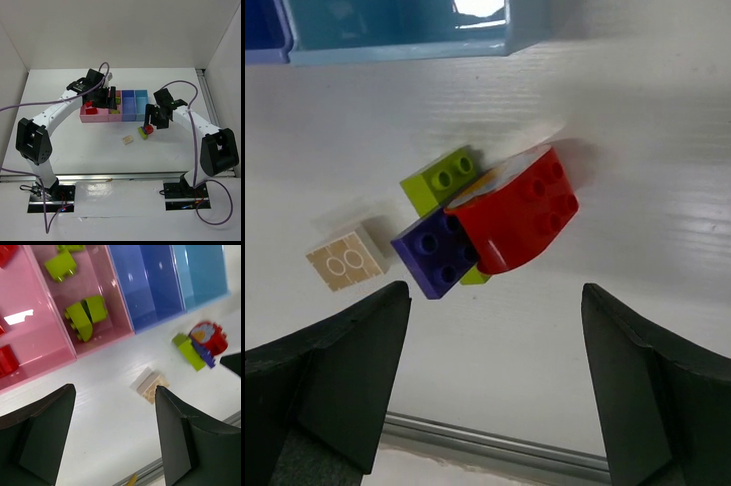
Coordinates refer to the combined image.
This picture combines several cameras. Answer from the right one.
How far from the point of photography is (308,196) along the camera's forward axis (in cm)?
25.6

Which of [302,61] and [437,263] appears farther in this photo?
[437,263]

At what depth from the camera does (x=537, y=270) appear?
0.757 feet

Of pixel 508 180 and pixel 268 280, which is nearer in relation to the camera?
pixel 508 180

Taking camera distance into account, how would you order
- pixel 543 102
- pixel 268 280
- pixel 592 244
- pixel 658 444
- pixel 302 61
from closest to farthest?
pixel 658 444
pixel 302 61
pixel 543 102
pixel 592 244
pixel 268 280

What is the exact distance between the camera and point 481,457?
13.33 inches

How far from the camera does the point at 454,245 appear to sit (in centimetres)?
17.7

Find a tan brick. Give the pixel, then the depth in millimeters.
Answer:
(345, 259), 244 millimeters

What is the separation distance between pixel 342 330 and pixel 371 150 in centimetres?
15.0

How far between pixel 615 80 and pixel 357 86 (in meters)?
0.130

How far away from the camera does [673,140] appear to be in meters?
0.174

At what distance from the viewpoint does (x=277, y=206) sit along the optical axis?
10.58 inches

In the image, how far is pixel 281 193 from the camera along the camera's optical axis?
0.262m

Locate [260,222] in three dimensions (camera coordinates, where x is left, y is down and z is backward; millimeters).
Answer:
(157, -14, -281)

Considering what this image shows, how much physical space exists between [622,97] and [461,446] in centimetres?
30.3

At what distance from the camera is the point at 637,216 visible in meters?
0.196

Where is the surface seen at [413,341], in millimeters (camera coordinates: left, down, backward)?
(54, 72, -294)

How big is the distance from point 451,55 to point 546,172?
67 millimetres
